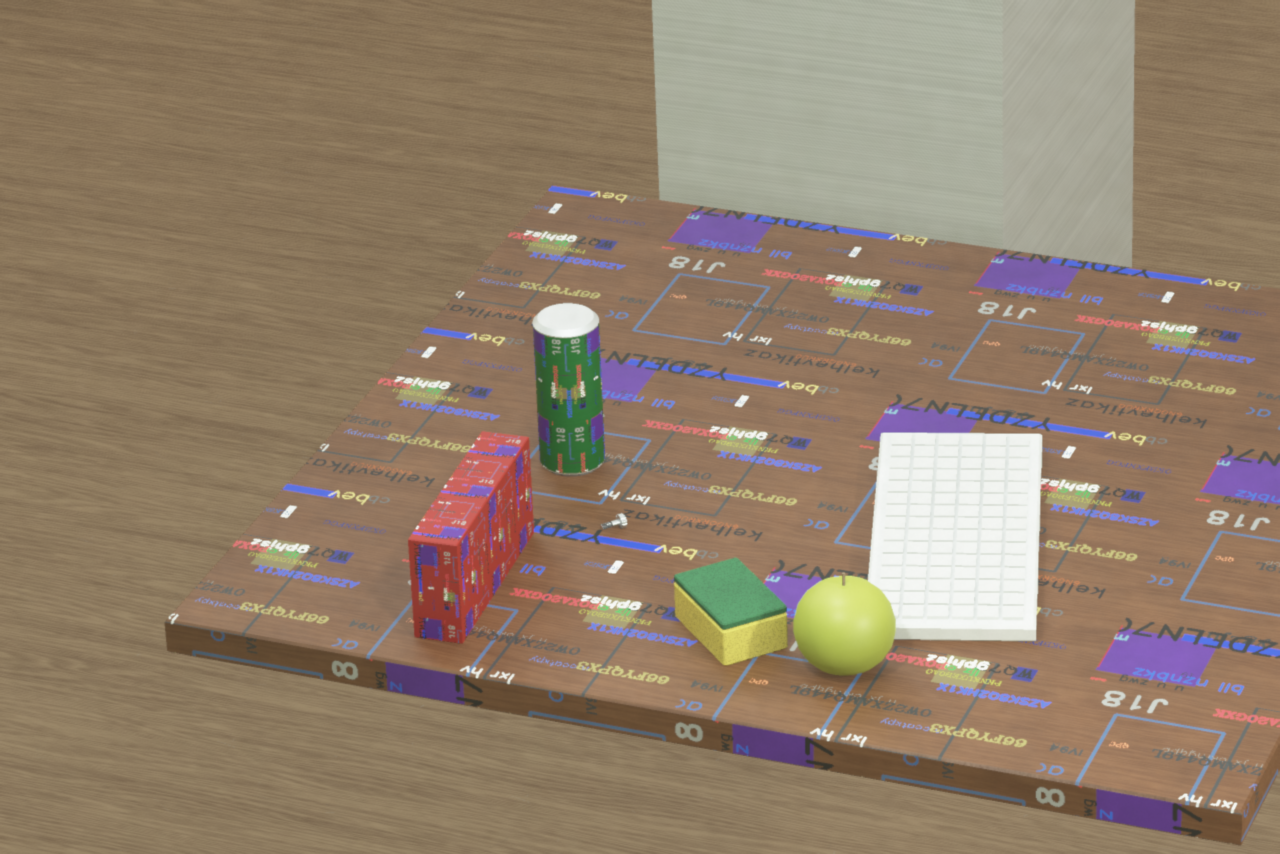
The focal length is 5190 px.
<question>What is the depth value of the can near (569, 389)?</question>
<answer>13.6ft, roughly.</answer>
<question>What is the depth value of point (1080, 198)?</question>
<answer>18.8ft, roughly.</answer>
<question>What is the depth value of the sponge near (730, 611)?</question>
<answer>12.8ft, roughly.</answer>
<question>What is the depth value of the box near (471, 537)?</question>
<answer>13.0ft, roughly.</answer>
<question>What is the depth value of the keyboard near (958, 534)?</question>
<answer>13.3ft, roughly.</answer>
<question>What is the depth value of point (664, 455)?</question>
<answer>13.8ft, roughly.</answer>
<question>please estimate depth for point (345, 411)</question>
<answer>20.5ft.</answer>
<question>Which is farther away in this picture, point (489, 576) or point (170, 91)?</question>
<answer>It's point (170, 91).</answer>
